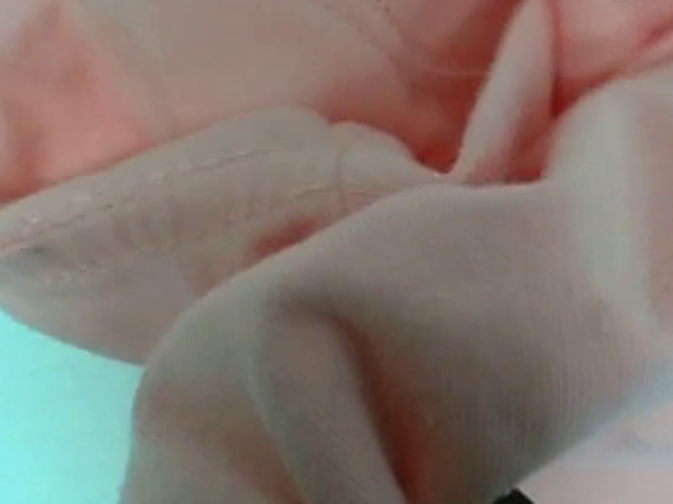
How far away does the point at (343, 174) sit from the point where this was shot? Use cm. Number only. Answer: 13.4
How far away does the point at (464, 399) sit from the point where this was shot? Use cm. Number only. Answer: 10.6
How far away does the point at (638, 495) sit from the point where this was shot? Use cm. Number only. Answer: 18.2
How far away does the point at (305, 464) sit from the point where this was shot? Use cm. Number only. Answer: 9.2
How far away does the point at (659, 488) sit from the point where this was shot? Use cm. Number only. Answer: 18.2
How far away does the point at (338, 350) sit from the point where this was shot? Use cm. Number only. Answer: 10.1
